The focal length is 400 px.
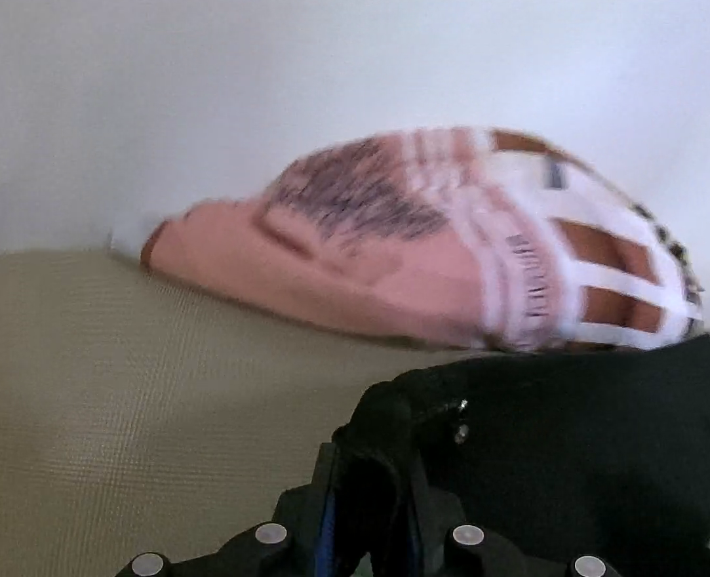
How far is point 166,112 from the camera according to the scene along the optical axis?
15.01 inches

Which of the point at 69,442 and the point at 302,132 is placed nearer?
the point at 69,442

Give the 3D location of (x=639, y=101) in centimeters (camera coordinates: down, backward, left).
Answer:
(-28.7, -42.9, -39.4)

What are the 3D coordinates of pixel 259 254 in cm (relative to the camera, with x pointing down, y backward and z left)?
(-2.7, -30.1, 7.1)

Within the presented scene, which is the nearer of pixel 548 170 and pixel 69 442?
pixel 69 442

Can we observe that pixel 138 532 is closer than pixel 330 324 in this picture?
Yes

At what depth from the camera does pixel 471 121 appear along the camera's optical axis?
0.439m

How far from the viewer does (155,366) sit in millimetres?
249

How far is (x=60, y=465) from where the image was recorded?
17.1 cm

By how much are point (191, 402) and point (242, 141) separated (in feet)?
0.980

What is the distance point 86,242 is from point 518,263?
1.330 feet

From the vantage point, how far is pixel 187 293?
31.7 cm

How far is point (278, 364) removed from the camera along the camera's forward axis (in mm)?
277

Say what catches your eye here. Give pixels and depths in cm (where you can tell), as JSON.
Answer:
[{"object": "black fabric pants", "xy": [594, 452]}, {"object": "beige woven-textured mattress cover", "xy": [90, 405], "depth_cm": 21.0}]

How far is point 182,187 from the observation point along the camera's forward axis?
43.4cm

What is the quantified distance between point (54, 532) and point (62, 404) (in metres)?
0.087

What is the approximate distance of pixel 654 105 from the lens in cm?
43.1

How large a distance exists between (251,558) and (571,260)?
0.349 metres
